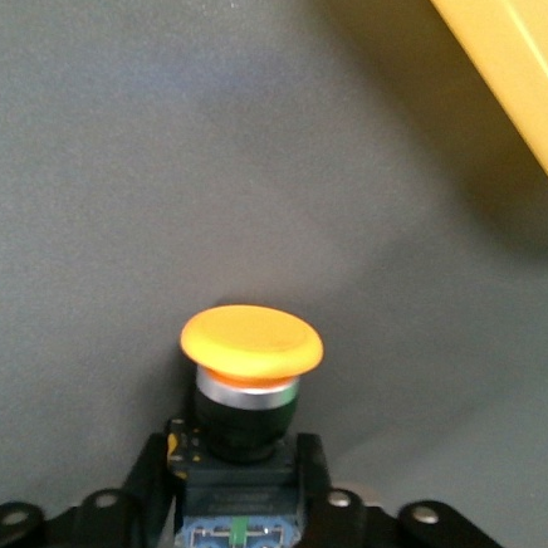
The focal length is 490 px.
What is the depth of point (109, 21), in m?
0.126
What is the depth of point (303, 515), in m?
0.127
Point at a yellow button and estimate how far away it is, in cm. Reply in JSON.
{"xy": [248, 345], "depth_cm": 12.6}
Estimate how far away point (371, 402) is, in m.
0.170
